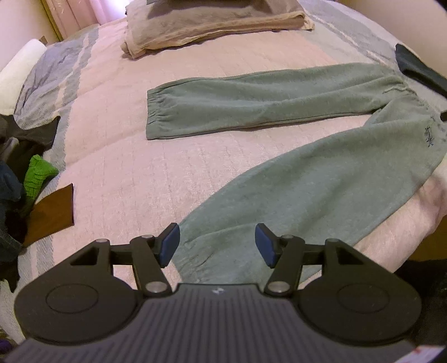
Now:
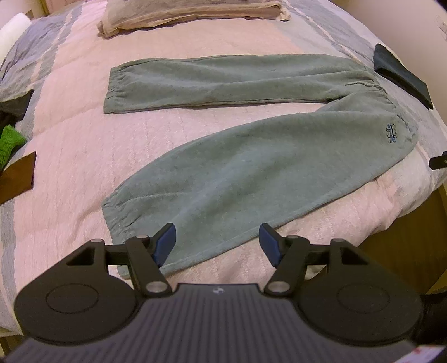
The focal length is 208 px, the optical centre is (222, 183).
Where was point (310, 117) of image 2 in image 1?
[364, 131]
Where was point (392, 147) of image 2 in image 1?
[431, 150]
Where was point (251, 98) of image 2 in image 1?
[304, 115]
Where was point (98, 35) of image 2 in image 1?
[123, 56]
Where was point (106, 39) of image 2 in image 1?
[132, 60]
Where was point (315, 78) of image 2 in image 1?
[357, 89]
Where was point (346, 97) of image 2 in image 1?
[387, 105]
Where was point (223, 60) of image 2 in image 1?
[265, 77]
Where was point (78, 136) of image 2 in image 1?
[121, 165]
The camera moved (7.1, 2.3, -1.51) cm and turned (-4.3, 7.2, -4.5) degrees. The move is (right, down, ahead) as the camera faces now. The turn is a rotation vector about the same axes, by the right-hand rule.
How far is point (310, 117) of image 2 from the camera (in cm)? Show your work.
Match in image 1: (364, 131)
Lens distortion: too large to triangulate
Depth ≈ 37.7 cm
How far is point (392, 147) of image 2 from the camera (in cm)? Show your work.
Match in image 1: (431, 150)
Lens distortion: too large to triangulate
Depth ≈ 40.8 cm
